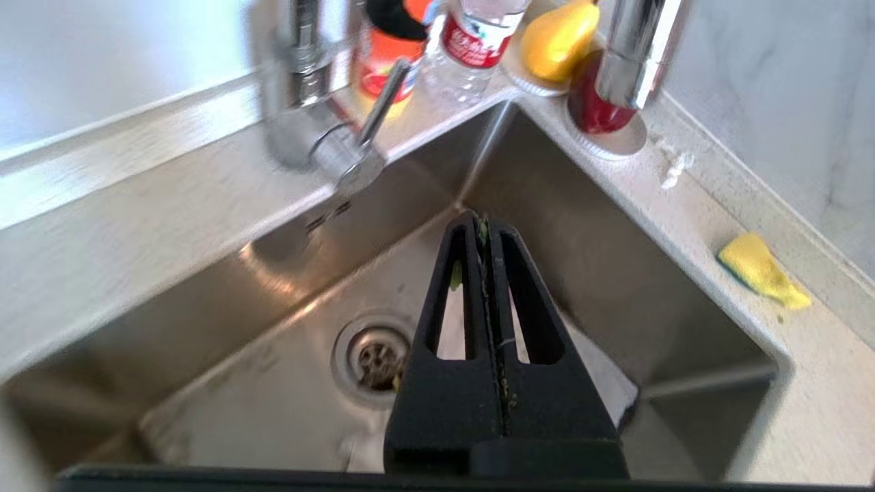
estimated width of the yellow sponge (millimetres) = 39
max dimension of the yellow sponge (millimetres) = 94
